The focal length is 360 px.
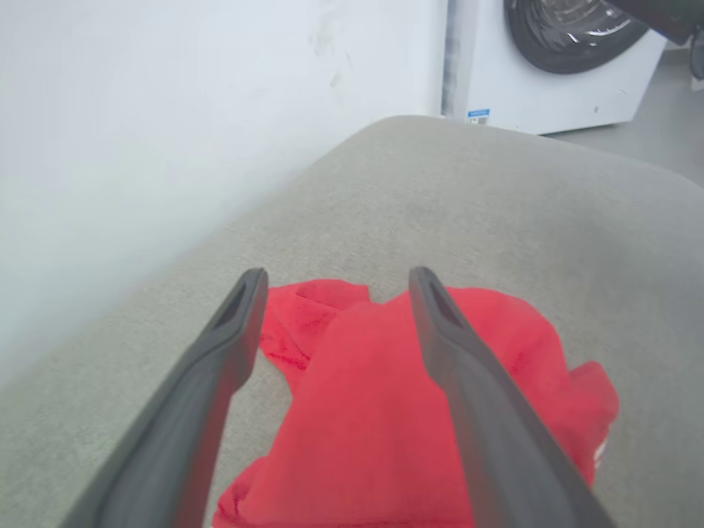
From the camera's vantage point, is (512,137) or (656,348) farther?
(512,137)

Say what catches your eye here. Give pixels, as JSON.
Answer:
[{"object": "white front-loading washing machine", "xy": [551, 92]}]

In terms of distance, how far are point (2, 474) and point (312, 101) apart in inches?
25.52

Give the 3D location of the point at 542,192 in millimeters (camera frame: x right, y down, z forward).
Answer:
(240, -91, 446)

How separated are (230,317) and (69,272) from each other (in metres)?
0.54

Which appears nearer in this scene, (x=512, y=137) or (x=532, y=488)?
(x=532, y=488)

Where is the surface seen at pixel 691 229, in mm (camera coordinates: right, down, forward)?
(371, -37, 376)

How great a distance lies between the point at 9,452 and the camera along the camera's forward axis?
0.28 metres

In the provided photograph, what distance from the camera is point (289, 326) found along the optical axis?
305mm

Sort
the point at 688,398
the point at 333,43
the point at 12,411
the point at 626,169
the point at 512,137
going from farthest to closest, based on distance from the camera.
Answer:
the point at 333,43 > the point at 512,137 > the point at 626,169 > the point at 12,411 > the point at 688,398

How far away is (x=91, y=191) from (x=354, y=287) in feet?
1.27

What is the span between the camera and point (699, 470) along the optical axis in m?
0.23

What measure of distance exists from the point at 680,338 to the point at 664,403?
0.232ft

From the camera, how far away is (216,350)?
0.246ft

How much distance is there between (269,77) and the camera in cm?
58.1

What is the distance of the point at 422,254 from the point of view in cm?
37.7

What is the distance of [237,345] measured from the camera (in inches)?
3.12

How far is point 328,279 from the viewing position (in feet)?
1.14
